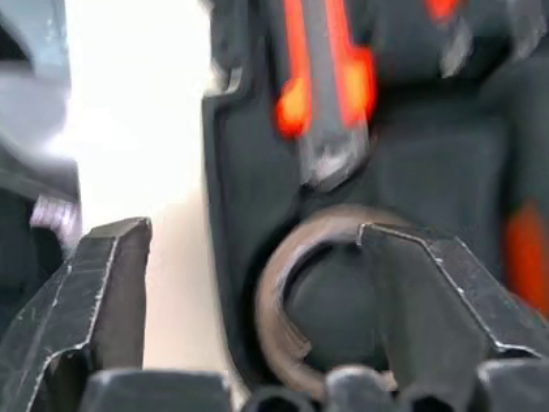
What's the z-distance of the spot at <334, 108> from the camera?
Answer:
Maybe 16.5 centimetres.
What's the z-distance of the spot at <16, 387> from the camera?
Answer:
Maybe 5.8 centimetres.
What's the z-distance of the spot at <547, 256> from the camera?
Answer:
Maybe 13.9 centimetres.
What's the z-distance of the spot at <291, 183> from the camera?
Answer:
Maybe 16.1 centimetres.
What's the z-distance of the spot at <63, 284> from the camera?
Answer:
Maybe 7.0 centimetres.
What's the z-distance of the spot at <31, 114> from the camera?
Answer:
Maybe 37.9 centimetres.
